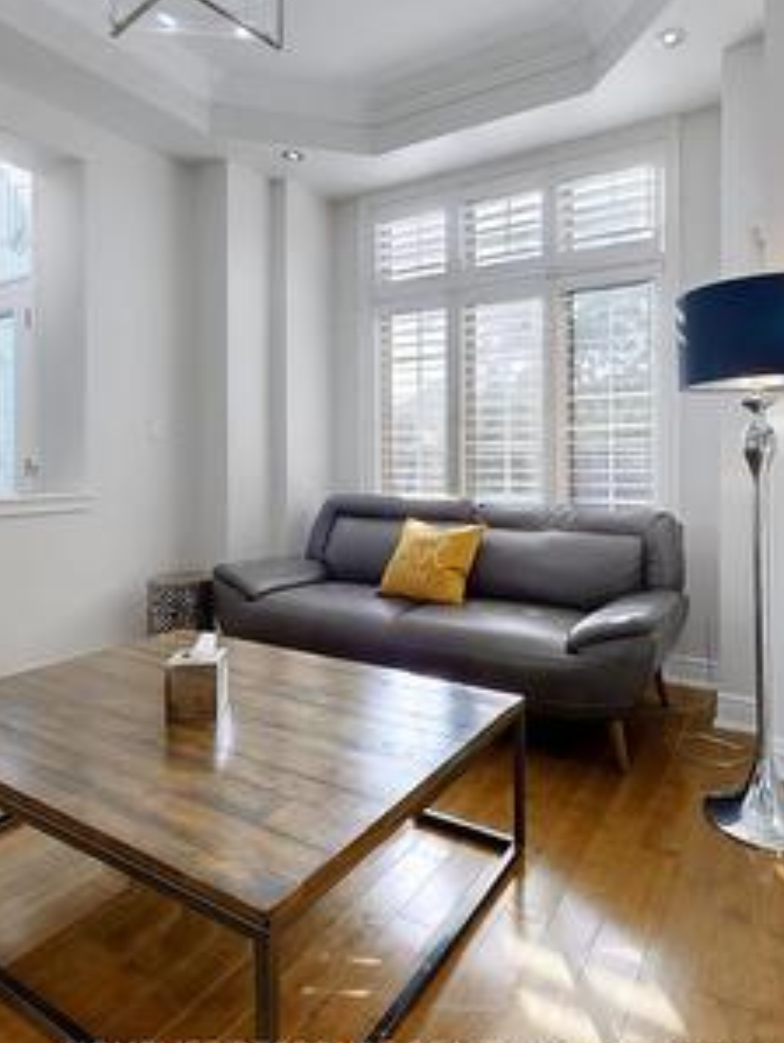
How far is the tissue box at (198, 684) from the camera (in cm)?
172.9
